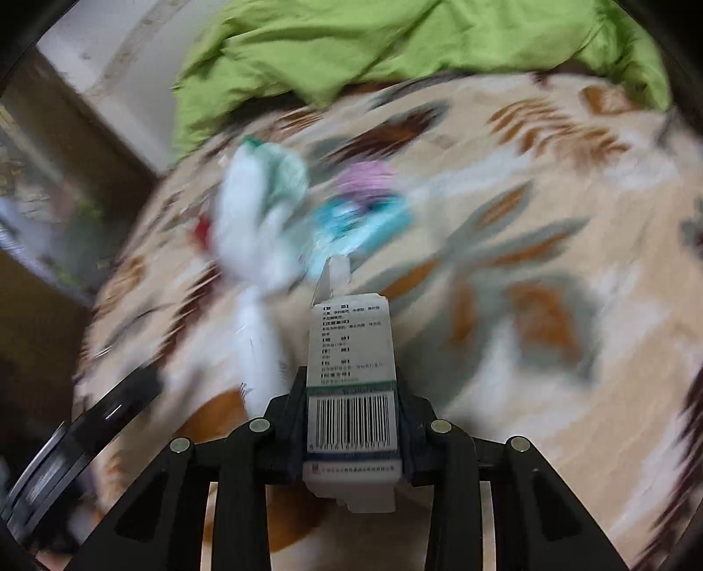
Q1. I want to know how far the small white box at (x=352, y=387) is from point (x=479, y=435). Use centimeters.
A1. around 6.1 centimeters

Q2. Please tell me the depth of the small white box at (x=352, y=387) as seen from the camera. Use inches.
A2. around 3.7 inches

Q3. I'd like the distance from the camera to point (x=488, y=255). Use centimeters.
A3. around 13.2 centimeters

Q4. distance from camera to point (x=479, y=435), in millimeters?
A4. around 96 millimeters

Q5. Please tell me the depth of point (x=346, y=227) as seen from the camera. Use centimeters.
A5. around 15.8 centimeters

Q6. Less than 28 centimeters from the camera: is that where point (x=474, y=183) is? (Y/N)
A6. Y

